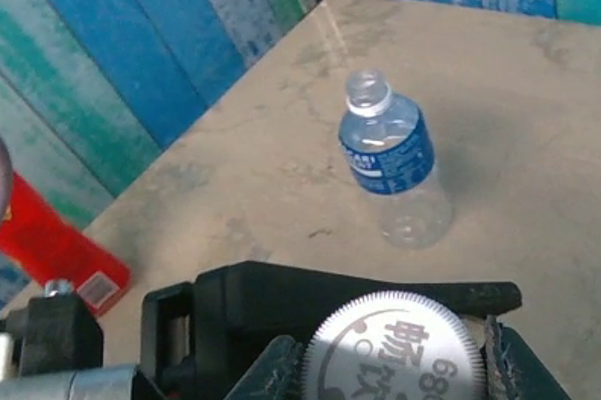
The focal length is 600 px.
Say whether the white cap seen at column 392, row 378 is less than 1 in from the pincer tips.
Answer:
yes
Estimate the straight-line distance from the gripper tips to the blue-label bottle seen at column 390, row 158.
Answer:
around 31.9 cm
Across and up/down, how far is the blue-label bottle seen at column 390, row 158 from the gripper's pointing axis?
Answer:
left by 0.3 cm; down by 11.6 cm
